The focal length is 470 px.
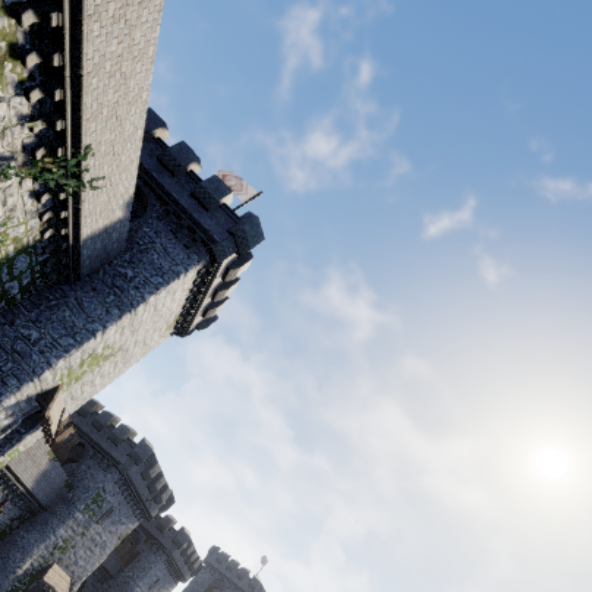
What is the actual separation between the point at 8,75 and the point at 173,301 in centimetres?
1487

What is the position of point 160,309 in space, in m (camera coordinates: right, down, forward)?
(-7.19, 0.81, 24.29)

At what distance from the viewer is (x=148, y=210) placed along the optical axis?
2361 cm

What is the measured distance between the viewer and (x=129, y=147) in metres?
16.1

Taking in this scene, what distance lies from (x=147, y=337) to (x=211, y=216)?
26.3 ft

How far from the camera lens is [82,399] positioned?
2584 centimetres

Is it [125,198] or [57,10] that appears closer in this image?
[57,10]

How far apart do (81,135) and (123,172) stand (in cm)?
324

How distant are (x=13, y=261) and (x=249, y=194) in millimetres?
15593

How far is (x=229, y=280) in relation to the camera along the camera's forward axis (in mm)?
28802

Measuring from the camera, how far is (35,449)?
29.8m

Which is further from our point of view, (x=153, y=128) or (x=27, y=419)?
(x=153, y=128)

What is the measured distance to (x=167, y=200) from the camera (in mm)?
23949

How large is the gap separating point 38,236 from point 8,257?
4.12ft

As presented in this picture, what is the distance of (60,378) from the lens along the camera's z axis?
66.3ft

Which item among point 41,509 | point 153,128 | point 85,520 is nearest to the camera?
point 153,128

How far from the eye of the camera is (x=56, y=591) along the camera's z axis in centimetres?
3698

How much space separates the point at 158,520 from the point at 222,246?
45246mm

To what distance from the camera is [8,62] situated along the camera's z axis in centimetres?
1091

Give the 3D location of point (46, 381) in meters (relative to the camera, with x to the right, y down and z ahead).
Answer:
(-10.59, 3.65, 19.04)

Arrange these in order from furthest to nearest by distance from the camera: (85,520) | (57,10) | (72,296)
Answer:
(85,520), (72,296), (57,10)

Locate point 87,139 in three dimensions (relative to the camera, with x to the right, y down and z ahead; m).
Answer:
(-6.27, -4.58, 14.16)

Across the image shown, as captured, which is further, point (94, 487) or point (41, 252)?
point (94, 487)
